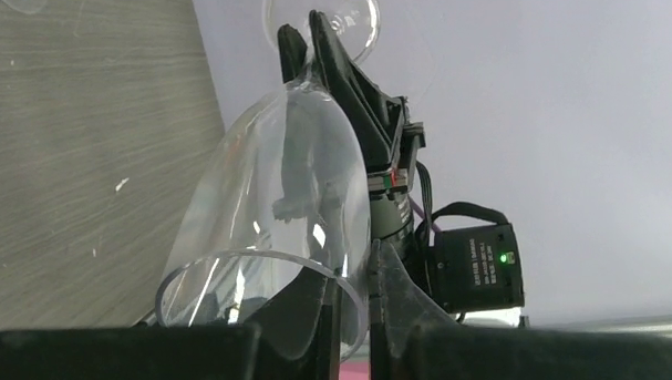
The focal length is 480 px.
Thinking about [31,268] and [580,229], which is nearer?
[31,268]

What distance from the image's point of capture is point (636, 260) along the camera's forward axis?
0.774 metres

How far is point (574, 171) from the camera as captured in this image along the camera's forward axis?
0.752 metres

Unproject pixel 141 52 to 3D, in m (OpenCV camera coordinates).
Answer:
(-0.251, -0.178, 0.627)

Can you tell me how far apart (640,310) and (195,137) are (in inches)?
31.24

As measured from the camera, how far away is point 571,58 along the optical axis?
0.705m

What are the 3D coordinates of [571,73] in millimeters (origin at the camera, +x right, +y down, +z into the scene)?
(361, -178, 711)

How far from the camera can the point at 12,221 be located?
1.383 feet

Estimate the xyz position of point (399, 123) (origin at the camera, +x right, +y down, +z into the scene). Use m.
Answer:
(0.040, -0.042, 0.303)

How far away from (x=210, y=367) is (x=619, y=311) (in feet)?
3.084

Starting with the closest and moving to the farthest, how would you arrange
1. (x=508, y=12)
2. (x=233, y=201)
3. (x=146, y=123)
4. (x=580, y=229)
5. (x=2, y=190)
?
(x=233, y=201), (x=2, y=190), (x=146, y=123), (x=508, y=12), (x=580, y=229)

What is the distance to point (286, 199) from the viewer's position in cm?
13.6

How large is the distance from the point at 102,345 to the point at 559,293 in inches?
35.31

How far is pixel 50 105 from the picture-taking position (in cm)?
47.8

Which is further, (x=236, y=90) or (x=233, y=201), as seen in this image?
(x=236, y=90)

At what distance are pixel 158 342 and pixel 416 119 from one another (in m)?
0.766

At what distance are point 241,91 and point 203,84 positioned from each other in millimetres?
70

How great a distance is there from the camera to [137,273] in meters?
0.562

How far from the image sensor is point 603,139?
2.392 ft

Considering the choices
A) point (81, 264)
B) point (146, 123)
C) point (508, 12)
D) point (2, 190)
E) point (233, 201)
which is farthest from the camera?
point (508, 12)

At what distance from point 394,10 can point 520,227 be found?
1.352 feet

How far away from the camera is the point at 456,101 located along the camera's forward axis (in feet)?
2.482

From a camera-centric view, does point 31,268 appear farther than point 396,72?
No
